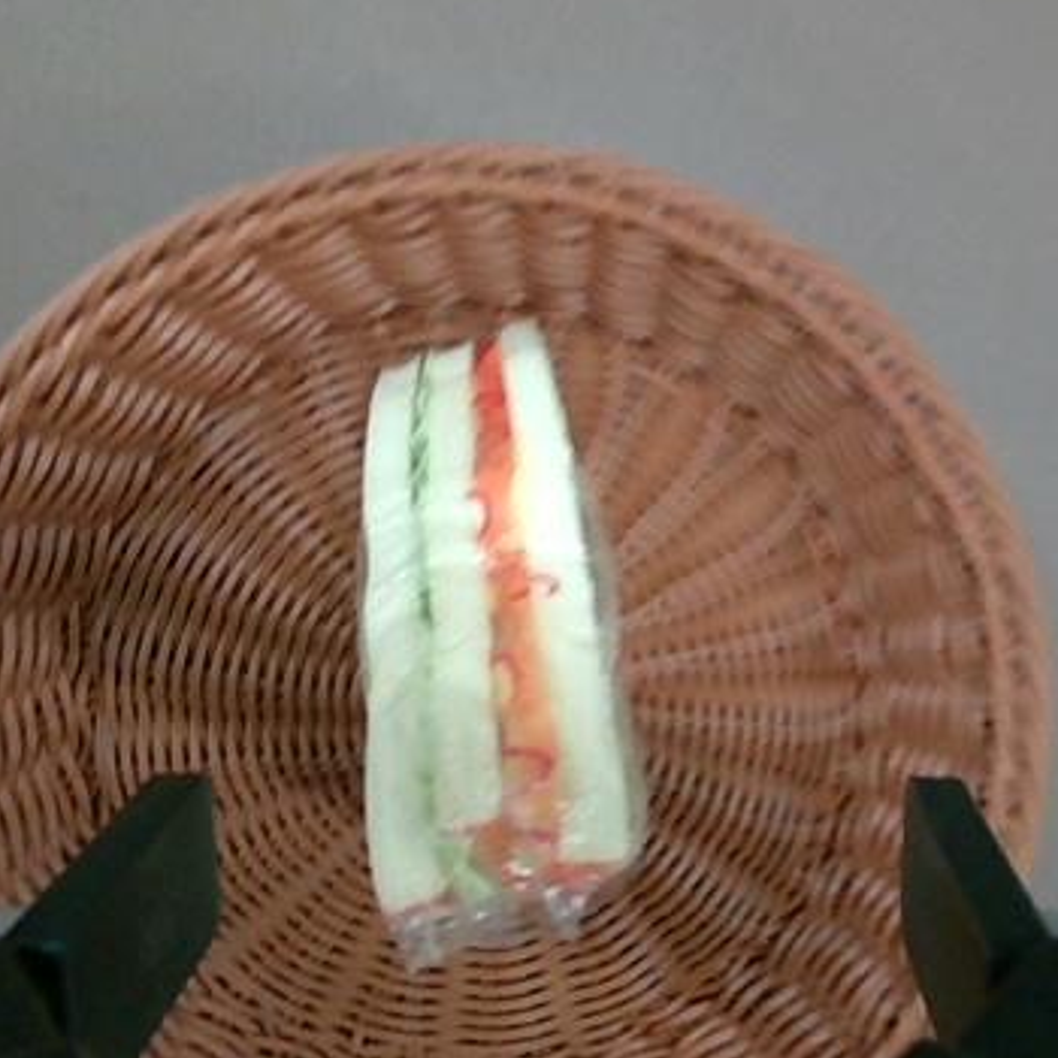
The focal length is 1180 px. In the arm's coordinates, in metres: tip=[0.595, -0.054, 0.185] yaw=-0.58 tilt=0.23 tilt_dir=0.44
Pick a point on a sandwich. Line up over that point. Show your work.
Sandwich: pixel (494, 636)
Spot straight below the gripper: (549, 697)
Offset right in the image ≈ -0.011 m
Offset up in the image ≈ 0.011 m
Image right, in the arm's axes = (cos(yaw), sin(yaw)) = (cos(-0.58), sin(-0.58)) = (0.836, -0.548)
Image up, in the arm's axes = (-sin(yaw), cos(yaw)) = (0.548, 0.836)
Move = offset right * image right + offset up * image up = -0.011 * (0.836, -0.548) + 0.011 * (0.548, 0.836) = (-0.003, 0.015) m
Goal = tip + move = (0.595, -0.054) + (-0.003, 0.015) = (0.592, -0.039) m
Distance to move = sqrt((-0.003)^2 + 0.015^2) = 0.015 m
Lined up already (within 0.02 m)? 0.015 < 0.02, so yes
